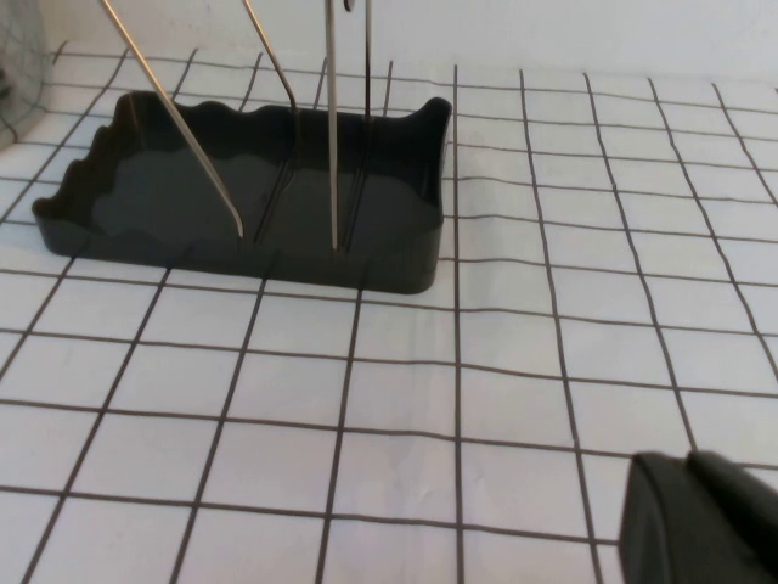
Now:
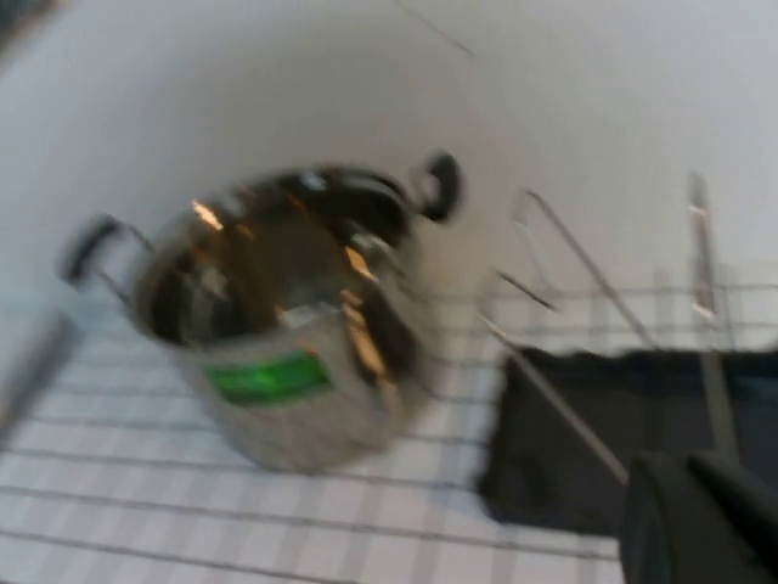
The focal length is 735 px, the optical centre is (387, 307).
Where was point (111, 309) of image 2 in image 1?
out of view
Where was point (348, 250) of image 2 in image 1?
out of view
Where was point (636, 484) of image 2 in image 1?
on the gripper
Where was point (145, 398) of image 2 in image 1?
out of view
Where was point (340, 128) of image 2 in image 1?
out of view
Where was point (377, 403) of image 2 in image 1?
out of view
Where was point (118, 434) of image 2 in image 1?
out of view
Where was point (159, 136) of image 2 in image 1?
out of view
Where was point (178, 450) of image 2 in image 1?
out of view
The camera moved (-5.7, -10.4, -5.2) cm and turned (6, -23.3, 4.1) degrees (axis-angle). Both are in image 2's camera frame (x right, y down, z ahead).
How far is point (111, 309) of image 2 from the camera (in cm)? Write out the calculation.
Match in image 1: out of view, so can't triangulate
Estimated depth ≈ 78.8 cm
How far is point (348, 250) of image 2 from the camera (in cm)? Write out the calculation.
Match in image 1: out of view, so can't triangulate
Estimated depth ≈ 65.5 cm
